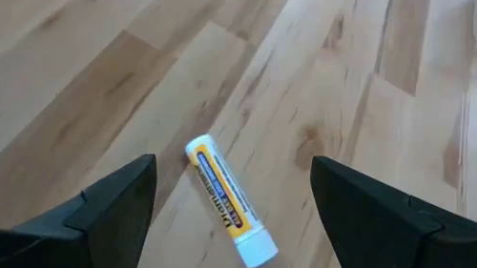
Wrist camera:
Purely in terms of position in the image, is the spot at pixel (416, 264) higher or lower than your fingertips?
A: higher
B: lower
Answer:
B
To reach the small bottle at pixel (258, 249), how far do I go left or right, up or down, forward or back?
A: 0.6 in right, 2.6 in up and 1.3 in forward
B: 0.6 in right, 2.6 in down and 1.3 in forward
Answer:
B
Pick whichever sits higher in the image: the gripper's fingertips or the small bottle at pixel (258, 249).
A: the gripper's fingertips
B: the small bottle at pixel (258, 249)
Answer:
A
